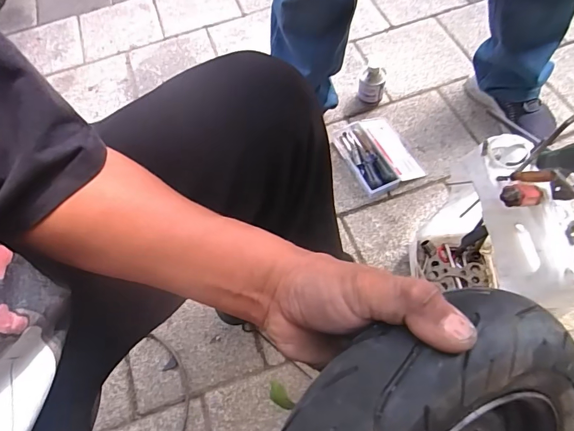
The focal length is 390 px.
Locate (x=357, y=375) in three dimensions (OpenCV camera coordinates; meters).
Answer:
(0.038, 0.086, 0.211)

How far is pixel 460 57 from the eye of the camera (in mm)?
1056

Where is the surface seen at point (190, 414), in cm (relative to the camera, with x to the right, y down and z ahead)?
(-17.5, 35.8, 71.2)

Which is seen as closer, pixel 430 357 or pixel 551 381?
pixel 430 357

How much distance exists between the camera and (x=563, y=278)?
1.394ft

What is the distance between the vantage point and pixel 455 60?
41.58 inches

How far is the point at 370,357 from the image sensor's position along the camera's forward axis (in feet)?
0.707

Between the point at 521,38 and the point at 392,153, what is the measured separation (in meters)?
0.329

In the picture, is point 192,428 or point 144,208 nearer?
point 144,208

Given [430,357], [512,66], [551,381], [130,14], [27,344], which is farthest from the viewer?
[130,14]

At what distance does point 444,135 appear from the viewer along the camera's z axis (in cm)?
94.5

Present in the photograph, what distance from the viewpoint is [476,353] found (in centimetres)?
21.1

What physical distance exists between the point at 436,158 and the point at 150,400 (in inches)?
30.77

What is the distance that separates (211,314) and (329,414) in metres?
0.619

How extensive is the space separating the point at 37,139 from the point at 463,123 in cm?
93.1

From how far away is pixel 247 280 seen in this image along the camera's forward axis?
27.8cm

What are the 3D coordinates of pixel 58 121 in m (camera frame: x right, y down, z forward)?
(-0.157, -0.065, 0.271)

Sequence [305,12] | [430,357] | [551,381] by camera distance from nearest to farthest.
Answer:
1. [430,357]
2. [551,381]
3. [305,12]

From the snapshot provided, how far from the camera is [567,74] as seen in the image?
0.992 m

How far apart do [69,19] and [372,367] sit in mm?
1437

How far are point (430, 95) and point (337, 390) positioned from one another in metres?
0.960

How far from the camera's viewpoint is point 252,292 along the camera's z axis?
279 mm

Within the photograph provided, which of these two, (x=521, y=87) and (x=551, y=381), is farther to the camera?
(x=521, y=87)
